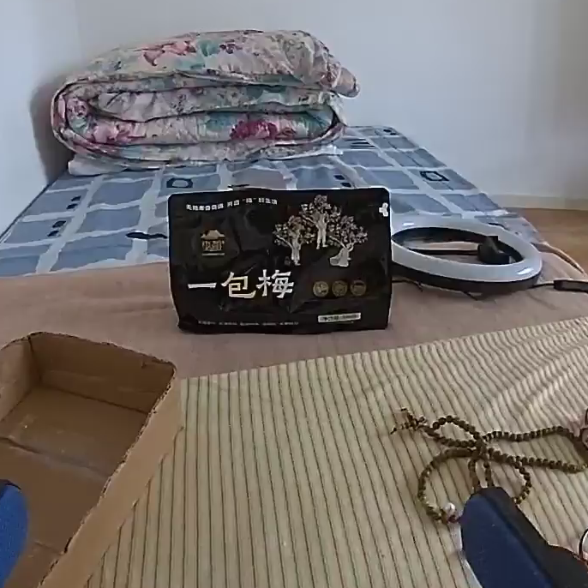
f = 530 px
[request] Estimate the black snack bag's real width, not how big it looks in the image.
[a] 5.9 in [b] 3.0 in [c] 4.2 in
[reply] [a]
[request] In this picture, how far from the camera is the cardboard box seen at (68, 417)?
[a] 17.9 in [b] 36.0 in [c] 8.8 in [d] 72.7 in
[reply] [a]
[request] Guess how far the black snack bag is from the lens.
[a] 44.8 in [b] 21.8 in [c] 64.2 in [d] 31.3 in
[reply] [b]
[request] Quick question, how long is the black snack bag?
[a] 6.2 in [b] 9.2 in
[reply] [b]
